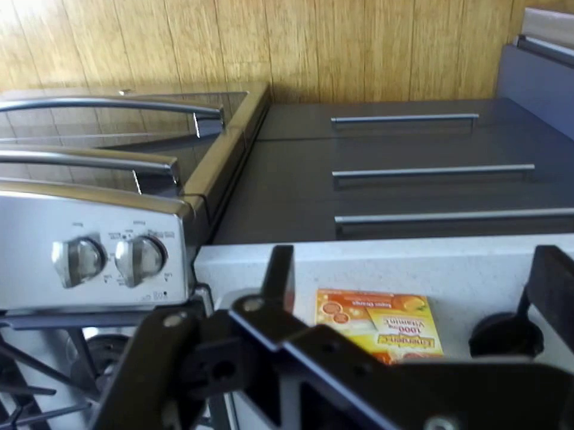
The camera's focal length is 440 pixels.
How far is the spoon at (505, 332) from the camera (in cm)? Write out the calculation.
Real span ≈ 8.4 cm
Endpoints: (469, 347), (532, 322)
Span in the image = √((532 - 469)² + (347 - 322)²) = 68 px
Distance = focal length · real span / span in the image = 440 · 8.4 / 68 = 54.4 cm
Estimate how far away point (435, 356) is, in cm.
46.6
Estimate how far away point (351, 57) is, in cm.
126.5
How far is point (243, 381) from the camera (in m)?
0.116
